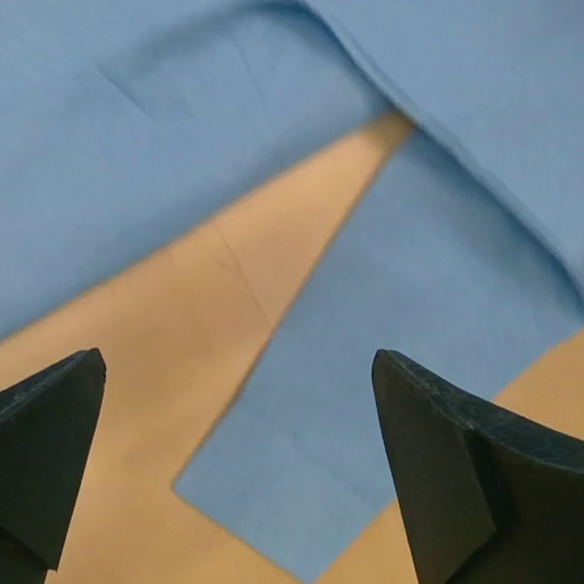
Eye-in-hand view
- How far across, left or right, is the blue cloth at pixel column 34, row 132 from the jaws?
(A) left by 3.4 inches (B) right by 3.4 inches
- (A) left by 3.4 inches
